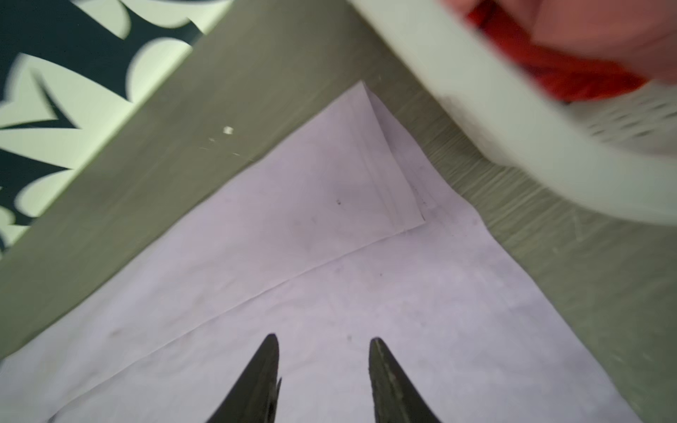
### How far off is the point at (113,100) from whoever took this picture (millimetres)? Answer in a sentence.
From where the picture was taken, the point at (113,100) is about 268 millimetres away.

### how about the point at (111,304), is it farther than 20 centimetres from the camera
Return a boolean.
true

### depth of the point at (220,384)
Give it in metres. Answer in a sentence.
The point at (220,384) appears at a camera distance of 0.192 metres.

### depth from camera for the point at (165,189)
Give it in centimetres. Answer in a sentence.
Looking through the camera, the point at (165,189) is about 23.7 centimetres away.

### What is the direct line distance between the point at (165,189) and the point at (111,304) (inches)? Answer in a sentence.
The straight-line distance between the point at (165,189) and the point at (111,304) is 4.8 inches.

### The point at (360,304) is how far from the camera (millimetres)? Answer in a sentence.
Relative to the camera, the point at (360,304) sits at a depth of 166 millimetres.

